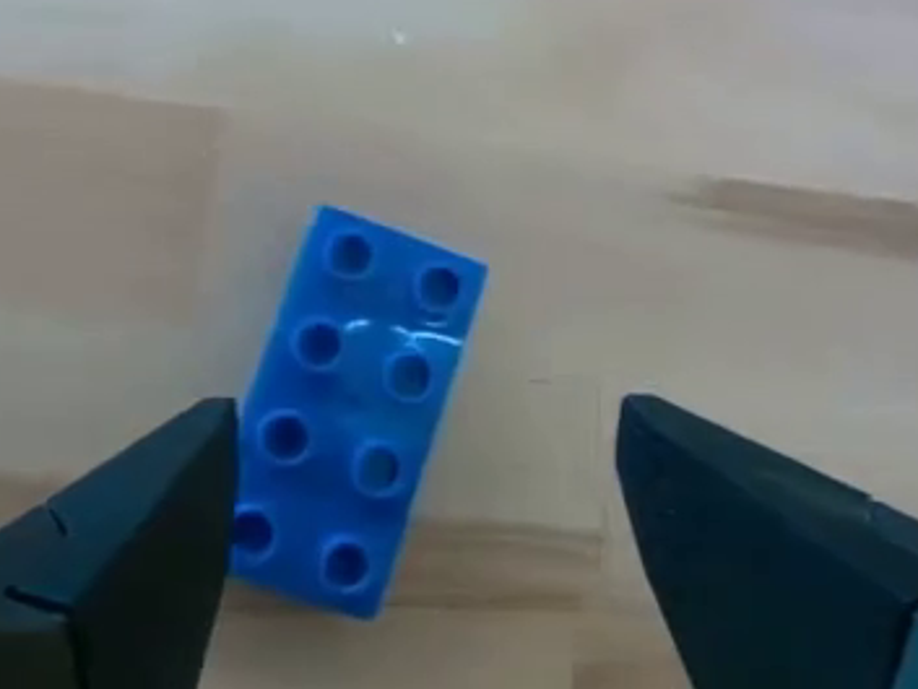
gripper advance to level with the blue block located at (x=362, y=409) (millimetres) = 35
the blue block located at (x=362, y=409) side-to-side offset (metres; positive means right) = -0.012
